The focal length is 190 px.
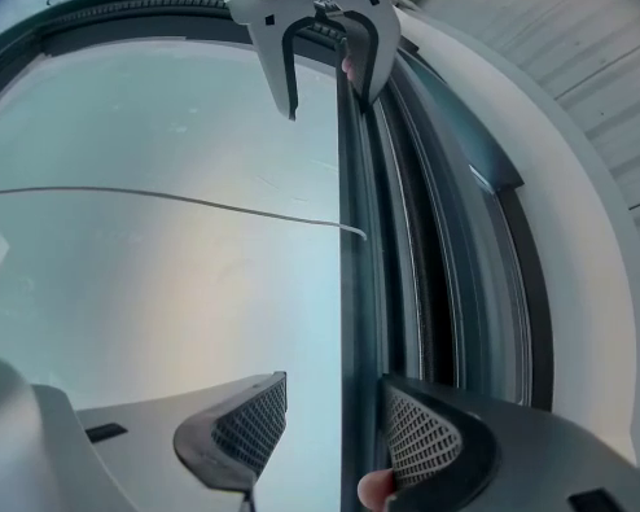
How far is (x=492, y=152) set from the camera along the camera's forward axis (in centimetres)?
46.7

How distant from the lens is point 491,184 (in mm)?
584

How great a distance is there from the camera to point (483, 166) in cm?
52.4

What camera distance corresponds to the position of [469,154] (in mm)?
496

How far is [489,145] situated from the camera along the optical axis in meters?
0.450
